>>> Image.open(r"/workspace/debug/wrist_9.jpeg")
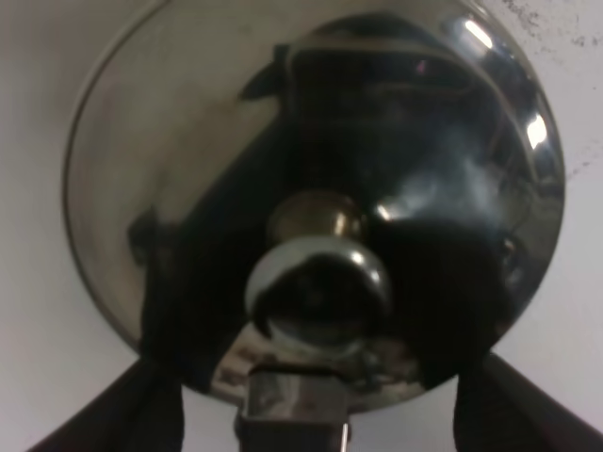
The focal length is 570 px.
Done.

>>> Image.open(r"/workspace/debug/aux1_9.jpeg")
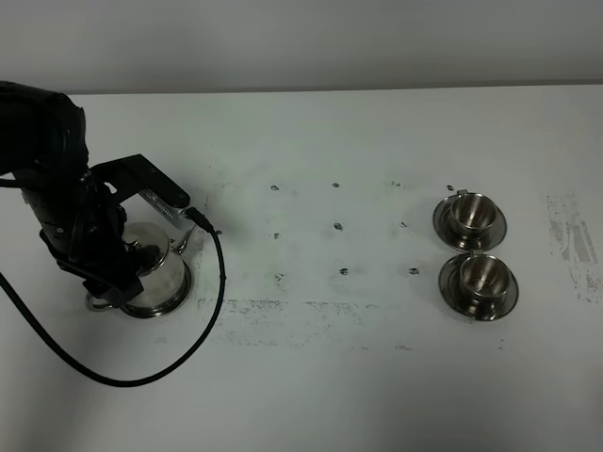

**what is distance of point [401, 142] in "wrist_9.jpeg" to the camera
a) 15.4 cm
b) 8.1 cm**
b

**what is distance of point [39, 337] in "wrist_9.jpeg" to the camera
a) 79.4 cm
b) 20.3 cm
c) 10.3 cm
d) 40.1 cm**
b

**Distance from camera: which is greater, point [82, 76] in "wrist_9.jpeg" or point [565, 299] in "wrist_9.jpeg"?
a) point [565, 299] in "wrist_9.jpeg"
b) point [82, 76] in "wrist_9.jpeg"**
a

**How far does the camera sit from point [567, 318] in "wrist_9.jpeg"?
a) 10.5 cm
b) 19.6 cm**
b

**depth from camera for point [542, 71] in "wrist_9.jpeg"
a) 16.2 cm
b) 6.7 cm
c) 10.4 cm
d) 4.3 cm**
a

